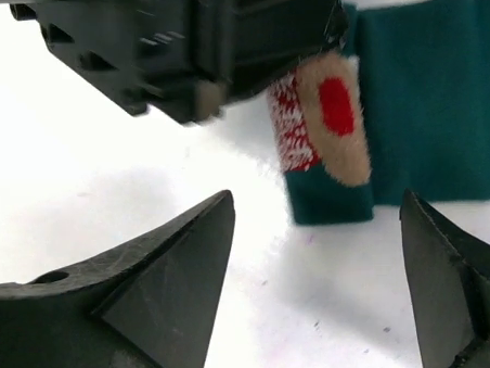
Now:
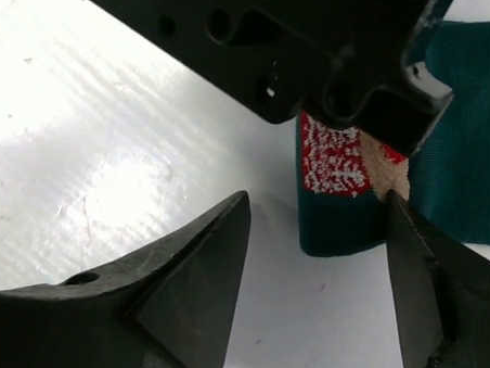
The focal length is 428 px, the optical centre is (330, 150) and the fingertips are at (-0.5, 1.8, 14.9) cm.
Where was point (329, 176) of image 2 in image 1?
[288, 155]
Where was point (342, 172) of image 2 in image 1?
[295, 150]
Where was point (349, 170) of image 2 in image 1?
[300, 147]
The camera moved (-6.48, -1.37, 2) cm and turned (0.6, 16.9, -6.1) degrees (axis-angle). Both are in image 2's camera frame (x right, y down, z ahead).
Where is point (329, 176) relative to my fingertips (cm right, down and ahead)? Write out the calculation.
In image 1: (288, 155)
Lens distortion: small
Corrected for the turn = (288, 155) rotated by (-0.6, -16.9, 6.1) degrees = (152, 148)
Shift in x = 152 − 329 = -177 px
Pixels from centre = 152 − 330 = -178 px
Depth = (focal length × move right − pixels from centre × move ahead) ÷ shift = (428 × (-6.48) − (-178) × 2) ÷ (-177) = (-2773.44 − (-356)) ÷ (-177) = -2417.44 ÷ (-177) = 13.7 cm
Right of the camera = (x − centre x) × depth ÷ focal length = (329 − 330) × 13.7 ÷ 428 = 0.0 cm
Down from the camera = (y − centre y) × depth ÷ focal length = (176 − 150) × 13.7 ÷ 428 = 0.8 cm
From the fingertips = (right, down, depth) − fingertips = (0.0, 0.8, 13.7) − (-0.5, 1.8, 14.9) = (0.5, -1.0, -1.2) cm
Between the fingers? maybe
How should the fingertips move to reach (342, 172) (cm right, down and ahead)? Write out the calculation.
In image 1: (295, 150)
Lens distortion: small
Corrected for the turn = (295, 150) rotated by (-0.6, -16.9, 6.1) degrees = (161, 144)
Shift in x = 161 − 342 = -181 px
Pixels from centre = 161 − 330 = -169 px
Depth = (focal length × move right − pixels from centre × move ahead) ÷ shift = (428 × (-6.48) − (-169) × 2) ÷ (-181) = (-2773.44 − (-338)) ÷ (-181) = -2435.44 ÷ (-181) = 13.5 cm
Right of the camera = (x − centre x) × depth ÷ focal length = (342 − 330) × 13.5 ÷ 428 = 0.4 cm
Down from the camera = (y − centre y) × depth ÷ focal length = (172 − 150) × 13.5 ÷ 428 = 0.7 cm
From the fingertips = (right, down, depth) − fingertips = (0.4, 0.7, 13.5) − (-0.5, 1.8, 14.9) = (0.9, -1.1, -1.4) cm
Between the fingers? no
